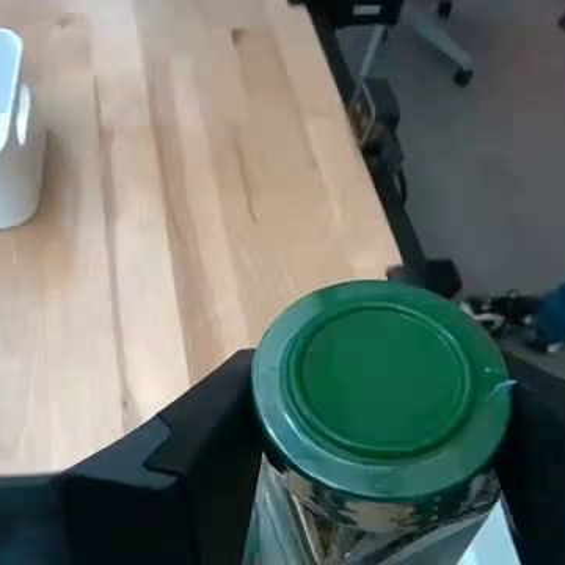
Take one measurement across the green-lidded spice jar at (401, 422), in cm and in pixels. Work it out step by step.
True span ≈ 4.0 cm
Opposite edges: (261, 422), (507, 422)
Apparent span = 507 - 261 = 246 px
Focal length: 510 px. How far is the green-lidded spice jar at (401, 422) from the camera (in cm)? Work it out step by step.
Distance = focal length × true span / apparent span = 510 × 4.0 / 246 = 8.3 cm
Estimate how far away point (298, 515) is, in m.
0.098
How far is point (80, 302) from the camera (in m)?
0.376
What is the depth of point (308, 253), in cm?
41.9
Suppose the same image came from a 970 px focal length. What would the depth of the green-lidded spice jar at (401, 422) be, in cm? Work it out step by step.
Distance = focal length × true span / apparent span = 970 × 4.0 / 246 = 15.8 cm
